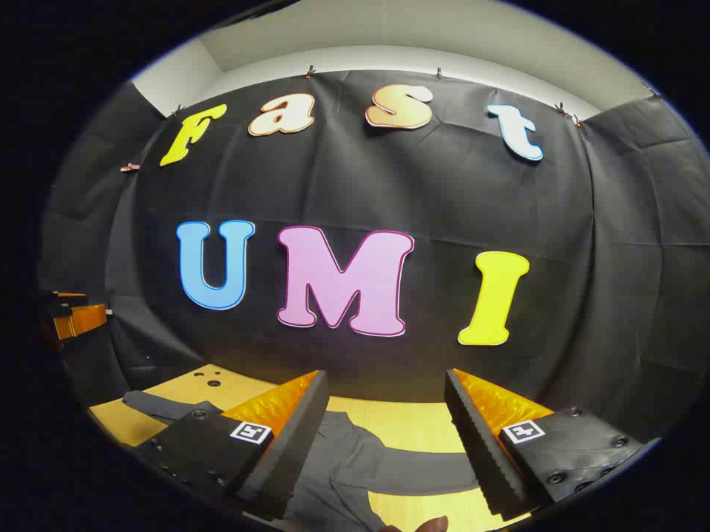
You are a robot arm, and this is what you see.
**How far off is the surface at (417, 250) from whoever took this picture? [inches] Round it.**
The depth is 23 inches.

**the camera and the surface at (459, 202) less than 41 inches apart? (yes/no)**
Yes.

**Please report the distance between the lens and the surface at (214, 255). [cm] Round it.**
63 centimeters.

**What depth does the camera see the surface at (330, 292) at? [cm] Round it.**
Approximately 62 centimeters.

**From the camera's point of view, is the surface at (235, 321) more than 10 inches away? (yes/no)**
Yes.

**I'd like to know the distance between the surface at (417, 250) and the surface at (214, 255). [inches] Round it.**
Roughly 23 inches in a straight line.

